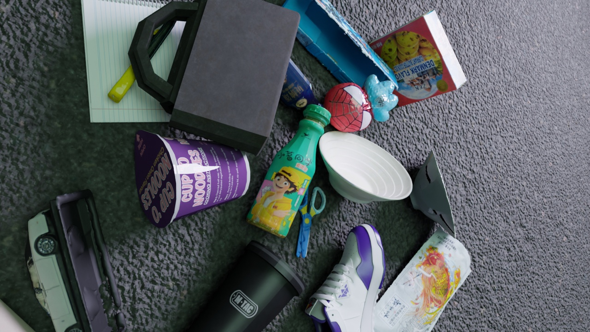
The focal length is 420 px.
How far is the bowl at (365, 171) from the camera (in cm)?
72.6
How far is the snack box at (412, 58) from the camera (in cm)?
79.7
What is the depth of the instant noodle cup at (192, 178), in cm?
58.0
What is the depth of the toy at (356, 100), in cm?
74.5
